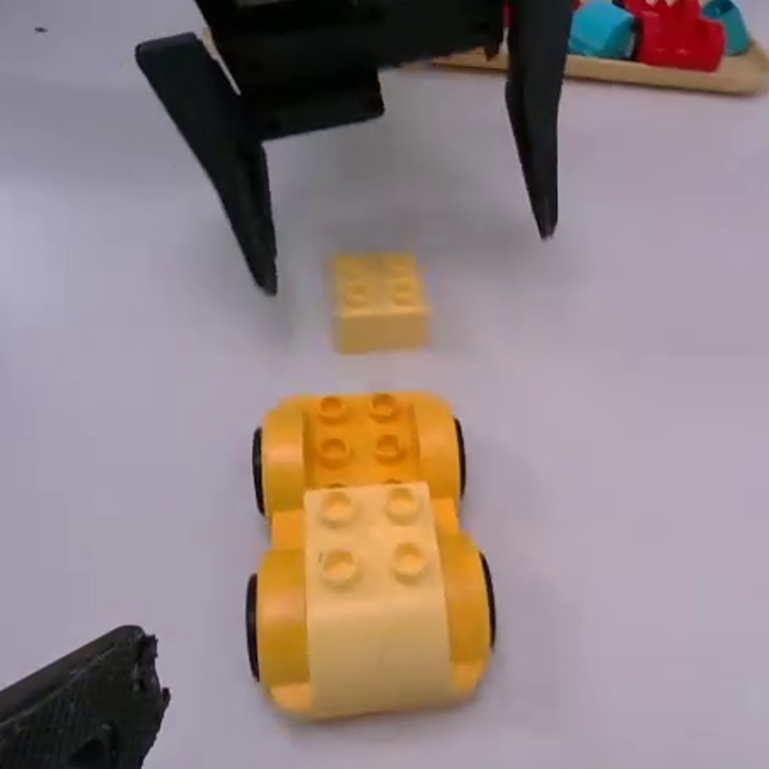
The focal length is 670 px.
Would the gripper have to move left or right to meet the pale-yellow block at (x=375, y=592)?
left

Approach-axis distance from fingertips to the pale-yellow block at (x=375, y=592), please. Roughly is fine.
~0.05 m

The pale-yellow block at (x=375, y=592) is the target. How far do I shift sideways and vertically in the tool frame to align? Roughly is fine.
left 0.02 m and down 0.03 m

